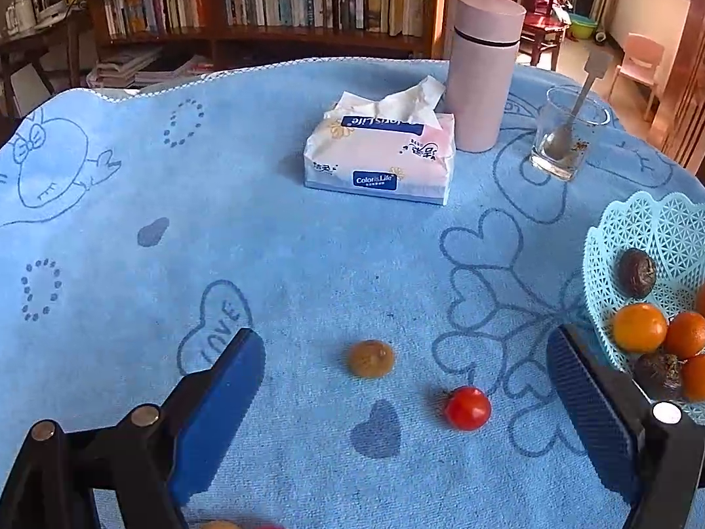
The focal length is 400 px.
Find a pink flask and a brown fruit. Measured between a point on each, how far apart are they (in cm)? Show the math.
Pink flask: pixel (484, 71), depth ≈ 35.7 cm
Brown fruit: pixel (371, 358), depth ≈ 23.2 cm
Offset across the image ≈ 24.2 cm
Depth offset = 35.7 - 23.2 = 12.5 cm
Distance = √(offset across the image² + depth offset²) = √(24.2² + 12.5²) = 27.2 cm
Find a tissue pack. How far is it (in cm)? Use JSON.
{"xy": [379, 149], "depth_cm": 33.4}
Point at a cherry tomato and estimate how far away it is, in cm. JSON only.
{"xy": [466, 407], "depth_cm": 21.3}
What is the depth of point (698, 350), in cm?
22.6
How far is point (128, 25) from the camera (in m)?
1.36
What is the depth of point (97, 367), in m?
0.21
